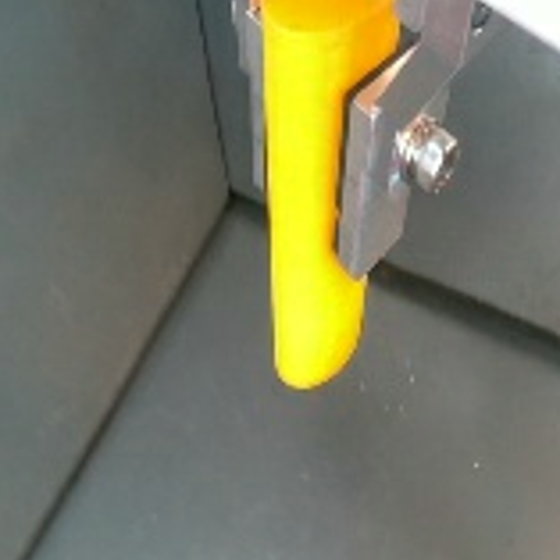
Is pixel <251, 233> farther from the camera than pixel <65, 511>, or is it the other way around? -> Looks like pixel <251, 233>.
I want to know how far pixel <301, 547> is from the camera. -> I'd estimate 25cm.
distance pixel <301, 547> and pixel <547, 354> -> About 14cm.
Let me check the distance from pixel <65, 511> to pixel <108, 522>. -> It comes to 2cm.
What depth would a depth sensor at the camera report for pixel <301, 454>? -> Approximately 27cm.
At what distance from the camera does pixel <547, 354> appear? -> Roughly 28cm.
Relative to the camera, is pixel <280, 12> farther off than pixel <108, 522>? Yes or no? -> no
